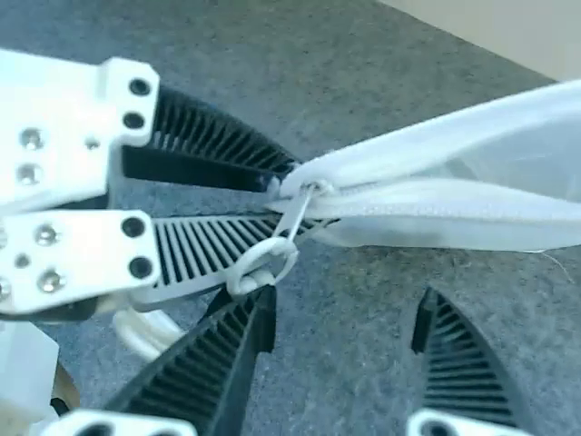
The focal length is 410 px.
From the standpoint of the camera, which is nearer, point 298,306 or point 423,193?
point 423,193

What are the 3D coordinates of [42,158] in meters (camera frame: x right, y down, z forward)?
(-0.059, -0.013, 0.093)

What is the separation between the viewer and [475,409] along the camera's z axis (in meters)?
0.080

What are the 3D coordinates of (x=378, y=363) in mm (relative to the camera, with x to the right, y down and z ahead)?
(46, 87, 246)

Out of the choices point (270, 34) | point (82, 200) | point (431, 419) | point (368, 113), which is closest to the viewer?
point (431, 419)

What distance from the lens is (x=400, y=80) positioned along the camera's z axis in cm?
42.3

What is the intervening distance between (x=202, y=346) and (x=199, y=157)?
56 mm

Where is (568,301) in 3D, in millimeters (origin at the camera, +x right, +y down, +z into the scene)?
(181, 56, 277)

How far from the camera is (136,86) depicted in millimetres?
113

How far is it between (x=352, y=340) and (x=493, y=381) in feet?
0.575

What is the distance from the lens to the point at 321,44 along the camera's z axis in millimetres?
459

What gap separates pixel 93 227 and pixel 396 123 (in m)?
0.329

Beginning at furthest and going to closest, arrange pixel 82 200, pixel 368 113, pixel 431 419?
1. pixel 368 113
2. pixel 82 200
3. pixel 431 419

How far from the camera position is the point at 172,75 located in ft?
1.377

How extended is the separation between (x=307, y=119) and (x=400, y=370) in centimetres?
23.5

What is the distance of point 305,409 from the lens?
0.230 m

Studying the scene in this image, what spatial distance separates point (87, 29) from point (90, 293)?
478 mm

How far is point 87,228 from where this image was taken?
0.309ft

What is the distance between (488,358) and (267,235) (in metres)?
0.072

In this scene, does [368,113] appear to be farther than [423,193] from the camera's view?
Yes

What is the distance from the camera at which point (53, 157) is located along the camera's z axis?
0.310 feet

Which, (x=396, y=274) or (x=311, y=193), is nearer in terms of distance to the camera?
(x=311, y=193)

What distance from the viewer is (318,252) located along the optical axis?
0.291m
